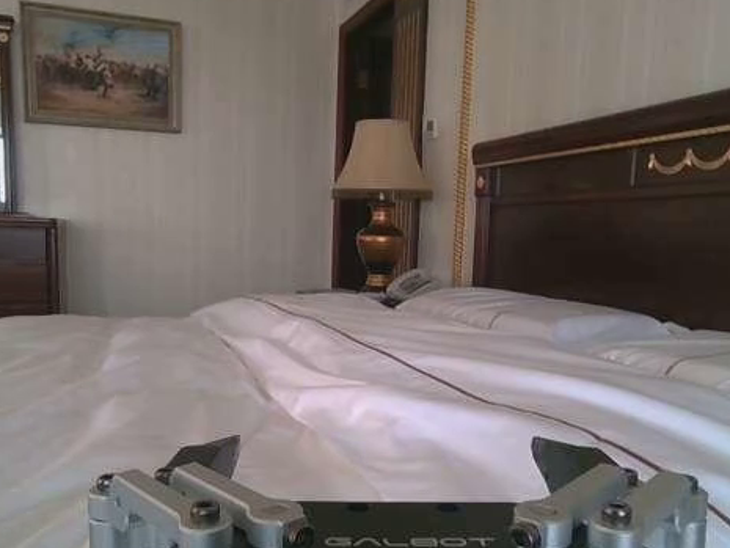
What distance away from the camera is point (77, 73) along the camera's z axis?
330.1cm

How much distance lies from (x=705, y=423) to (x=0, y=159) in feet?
11.551

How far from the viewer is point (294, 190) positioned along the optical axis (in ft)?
12.486

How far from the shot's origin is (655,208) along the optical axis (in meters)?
1.538

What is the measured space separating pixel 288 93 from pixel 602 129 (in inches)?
95.96

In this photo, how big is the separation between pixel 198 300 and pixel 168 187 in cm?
67.5

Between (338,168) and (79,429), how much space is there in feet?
10.459

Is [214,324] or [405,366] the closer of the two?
[405,366]

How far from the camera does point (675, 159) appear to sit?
58.17 inches

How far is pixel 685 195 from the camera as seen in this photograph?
145.7 cm

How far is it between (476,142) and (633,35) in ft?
2.525

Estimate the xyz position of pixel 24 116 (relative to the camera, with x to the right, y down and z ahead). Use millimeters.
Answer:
(-1782, -820, 3224)

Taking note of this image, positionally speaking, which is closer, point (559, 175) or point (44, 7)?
point (559, 175)

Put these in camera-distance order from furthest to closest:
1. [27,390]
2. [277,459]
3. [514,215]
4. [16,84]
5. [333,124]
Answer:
[333,124], [16,84], [514,215], [27,390], [277,459]

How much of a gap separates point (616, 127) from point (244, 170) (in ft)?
8.117

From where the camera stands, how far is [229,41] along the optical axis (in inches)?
141.64

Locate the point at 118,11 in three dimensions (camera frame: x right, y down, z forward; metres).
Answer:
(-1.330, -1.413, 3.363)

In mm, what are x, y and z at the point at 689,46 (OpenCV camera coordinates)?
(778, -544, 1501)

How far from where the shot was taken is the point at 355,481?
0.591 m

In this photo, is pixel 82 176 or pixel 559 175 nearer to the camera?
pixel 559 175

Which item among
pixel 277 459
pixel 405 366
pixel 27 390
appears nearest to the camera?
pixel 277 459

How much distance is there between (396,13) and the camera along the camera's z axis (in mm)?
2990

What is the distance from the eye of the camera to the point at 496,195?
2165mm
